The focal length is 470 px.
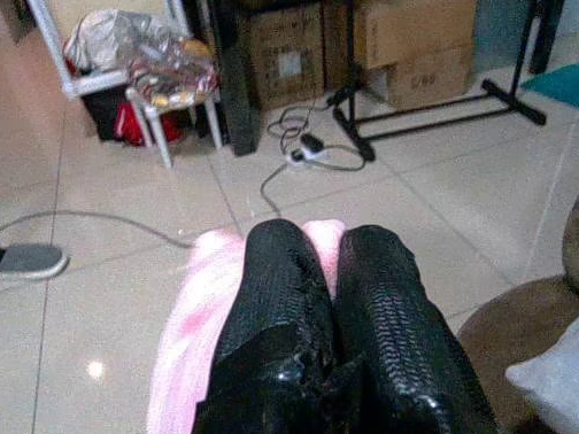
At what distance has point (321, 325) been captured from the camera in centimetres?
6.4

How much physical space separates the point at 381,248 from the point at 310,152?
1.527 meters

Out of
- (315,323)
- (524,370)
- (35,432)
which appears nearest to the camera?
(315,323)

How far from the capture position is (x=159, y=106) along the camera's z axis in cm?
153.5

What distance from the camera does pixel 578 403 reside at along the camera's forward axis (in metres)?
0.398

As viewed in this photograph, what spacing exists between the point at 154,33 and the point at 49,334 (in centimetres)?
100.7

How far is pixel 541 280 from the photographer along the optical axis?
2.262ft

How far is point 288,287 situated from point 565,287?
71.1cm

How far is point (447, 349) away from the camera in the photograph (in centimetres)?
6.2

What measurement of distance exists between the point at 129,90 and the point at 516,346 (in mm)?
1529

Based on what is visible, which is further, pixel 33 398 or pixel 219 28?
pixel 219 28

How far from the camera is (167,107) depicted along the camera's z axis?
1540mm

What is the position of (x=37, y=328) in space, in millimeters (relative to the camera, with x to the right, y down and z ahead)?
(-646, 287, 1200)

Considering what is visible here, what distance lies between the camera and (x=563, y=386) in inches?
16.14

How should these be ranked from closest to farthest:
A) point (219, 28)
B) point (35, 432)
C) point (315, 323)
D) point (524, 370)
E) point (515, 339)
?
point (315, 323), point (524, 370), point (515, 339), point (35, 432), point (219, 28)

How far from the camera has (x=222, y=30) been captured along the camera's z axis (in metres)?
1.457

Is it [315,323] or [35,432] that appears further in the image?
[35,432]

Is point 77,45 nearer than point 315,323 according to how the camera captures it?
No

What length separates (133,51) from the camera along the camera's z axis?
1554 mm

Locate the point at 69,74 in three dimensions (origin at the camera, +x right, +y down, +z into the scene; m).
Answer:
(-0.828, -0.537, 1.727)

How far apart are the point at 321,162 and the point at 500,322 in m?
1.062

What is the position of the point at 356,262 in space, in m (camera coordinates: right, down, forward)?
(0.011, 0.008, 0.079)
